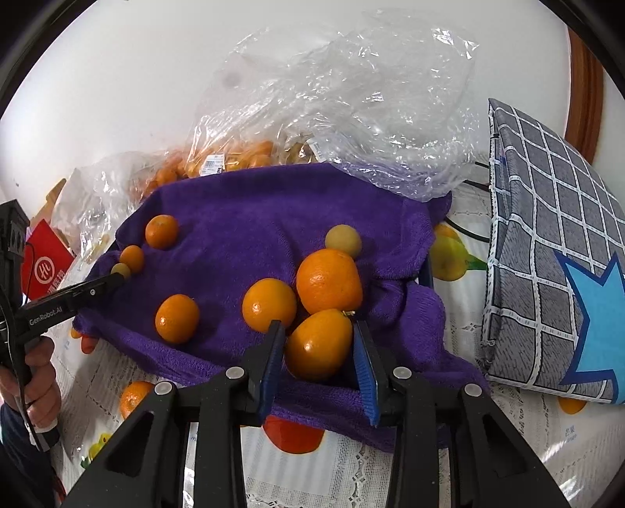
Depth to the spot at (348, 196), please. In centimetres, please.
That's 21.8 cm.
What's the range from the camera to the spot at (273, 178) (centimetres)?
Depth: 24.1 cm.
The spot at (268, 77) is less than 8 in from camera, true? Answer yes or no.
No
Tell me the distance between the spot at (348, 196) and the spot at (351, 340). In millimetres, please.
They're about 146 mm apart.
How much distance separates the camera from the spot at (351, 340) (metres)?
0.113 m.
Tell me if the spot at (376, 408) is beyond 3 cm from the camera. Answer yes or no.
Yes
